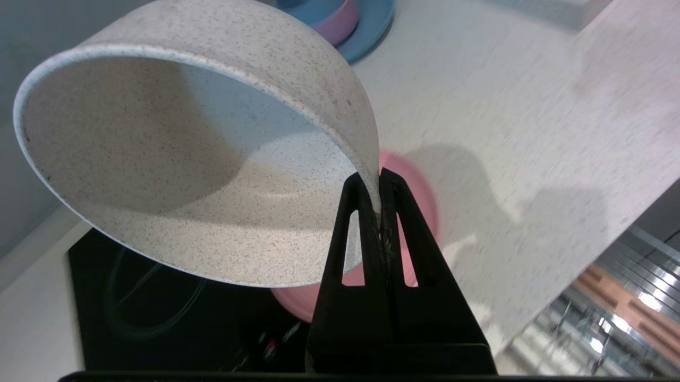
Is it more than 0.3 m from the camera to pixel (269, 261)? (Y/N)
N
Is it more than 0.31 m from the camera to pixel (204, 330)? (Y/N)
Y
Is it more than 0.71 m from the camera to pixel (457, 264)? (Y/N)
N
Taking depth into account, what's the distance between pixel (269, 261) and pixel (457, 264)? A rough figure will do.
My estimate is 9 in.
